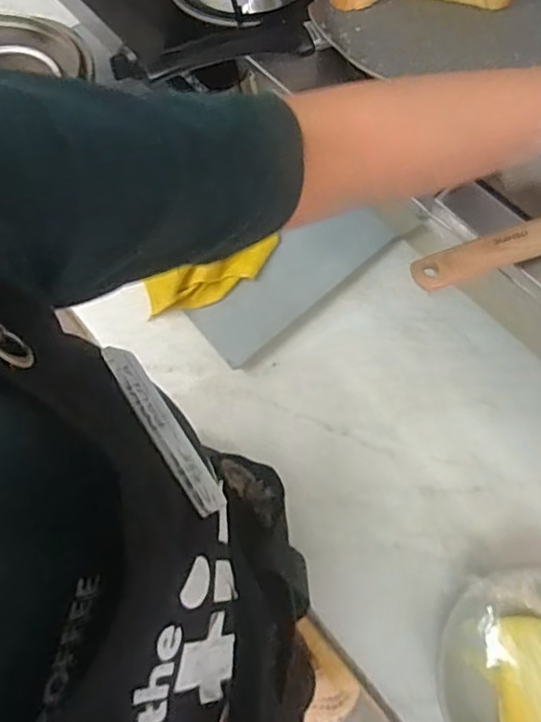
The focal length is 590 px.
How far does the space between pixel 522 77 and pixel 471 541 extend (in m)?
0.428

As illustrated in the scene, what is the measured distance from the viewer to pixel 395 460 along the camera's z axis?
602 millimetres

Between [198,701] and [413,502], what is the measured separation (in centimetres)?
36.1

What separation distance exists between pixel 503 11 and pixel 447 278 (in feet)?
1.130

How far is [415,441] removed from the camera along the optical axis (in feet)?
1.979

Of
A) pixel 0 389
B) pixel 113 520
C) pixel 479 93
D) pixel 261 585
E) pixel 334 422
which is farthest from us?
pixel 334 422

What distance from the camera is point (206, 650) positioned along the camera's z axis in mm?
273

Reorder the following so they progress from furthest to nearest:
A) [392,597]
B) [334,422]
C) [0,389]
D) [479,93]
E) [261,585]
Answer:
[334,422]
[392,597]
[261,585]
[479,93]
[0,389]

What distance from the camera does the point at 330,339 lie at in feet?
2.128

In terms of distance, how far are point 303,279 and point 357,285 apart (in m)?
0.062

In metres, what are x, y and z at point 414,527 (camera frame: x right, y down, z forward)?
(0.140, 0.150, 0.581)

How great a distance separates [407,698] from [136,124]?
1.665 feet

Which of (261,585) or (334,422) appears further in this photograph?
(334,422)

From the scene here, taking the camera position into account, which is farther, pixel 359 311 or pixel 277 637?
pixel 359 311

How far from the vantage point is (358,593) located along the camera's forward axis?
572 mm

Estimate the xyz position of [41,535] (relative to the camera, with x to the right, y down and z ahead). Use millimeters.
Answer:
(-68, 51, 212)

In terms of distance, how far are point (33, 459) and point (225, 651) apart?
131mm

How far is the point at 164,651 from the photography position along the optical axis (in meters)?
0.256

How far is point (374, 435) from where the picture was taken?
61.4cm

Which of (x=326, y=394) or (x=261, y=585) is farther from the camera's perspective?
(x=326, y=394)

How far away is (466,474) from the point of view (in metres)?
0.585

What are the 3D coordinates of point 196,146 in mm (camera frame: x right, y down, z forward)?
(-31, -93, 250)

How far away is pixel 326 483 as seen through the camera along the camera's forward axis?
0.608 meters
